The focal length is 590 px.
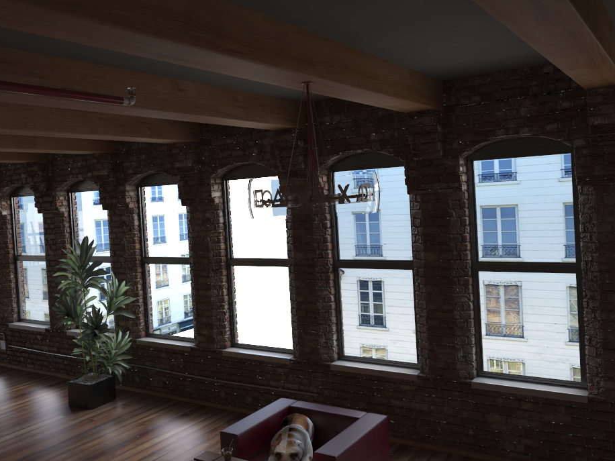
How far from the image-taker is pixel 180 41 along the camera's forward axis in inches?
100

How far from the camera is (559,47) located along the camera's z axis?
3018 millimetres

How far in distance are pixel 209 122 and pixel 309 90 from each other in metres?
1.57

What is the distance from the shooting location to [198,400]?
7.27 metres

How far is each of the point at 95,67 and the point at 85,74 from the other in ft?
0.34

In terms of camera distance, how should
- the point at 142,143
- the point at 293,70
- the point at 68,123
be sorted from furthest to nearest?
the point at 142,143 > the point at 68,123 > the point at 293,70

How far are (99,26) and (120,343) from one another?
602 centimetres

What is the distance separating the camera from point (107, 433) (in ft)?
21.3

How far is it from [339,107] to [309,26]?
2541mm

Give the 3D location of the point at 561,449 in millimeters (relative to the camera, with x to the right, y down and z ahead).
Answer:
(2112, 1817, 5016)

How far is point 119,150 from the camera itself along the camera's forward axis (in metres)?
7.63

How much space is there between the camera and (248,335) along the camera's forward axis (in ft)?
22.9

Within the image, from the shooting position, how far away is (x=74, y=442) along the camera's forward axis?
6283 millimetres

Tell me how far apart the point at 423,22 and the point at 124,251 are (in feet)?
18.3

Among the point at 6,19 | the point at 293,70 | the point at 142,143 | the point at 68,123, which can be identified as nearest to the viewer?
the point at 6,19

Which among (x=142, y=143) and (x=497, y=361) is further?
(x=142, y=143)

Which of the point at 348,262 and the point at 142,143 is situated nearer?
the point at 348,262

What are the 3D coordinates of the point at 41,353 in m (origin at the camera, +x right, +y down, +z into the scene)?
(-3.97, 1.83, 8.96)

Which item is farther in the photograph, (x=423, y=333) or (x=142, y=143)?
(x=142, y=143)

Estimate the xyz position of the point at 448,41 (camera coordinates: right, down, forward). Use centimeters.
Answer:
(93, -124, 386)

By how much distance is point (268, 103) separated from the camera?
18.2 feet

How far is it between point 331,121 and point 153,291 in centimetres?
350

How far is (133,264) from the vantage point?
307 inches
